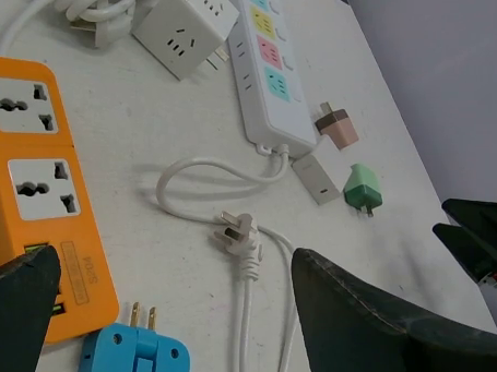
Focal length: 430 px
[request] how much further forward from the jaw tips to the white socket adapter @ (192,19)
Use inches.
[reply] About 10 inches
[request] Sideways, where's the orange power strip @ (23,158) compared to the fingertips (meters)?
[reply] Left by 0.08 meters
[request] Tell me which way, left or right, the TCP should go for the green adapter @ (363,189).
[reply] Right
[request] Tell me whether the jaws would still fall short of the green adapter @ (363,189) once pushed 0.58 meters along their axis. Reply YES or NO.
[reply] NO
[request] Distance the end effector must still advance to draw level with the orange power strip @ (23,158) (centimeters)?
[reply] About 8 centimeters
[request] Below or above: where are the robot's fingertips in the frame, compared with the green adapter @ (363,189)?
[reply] Below
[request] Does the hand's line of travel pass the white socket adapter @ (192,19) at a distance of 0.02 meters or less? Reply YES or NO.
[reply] NO
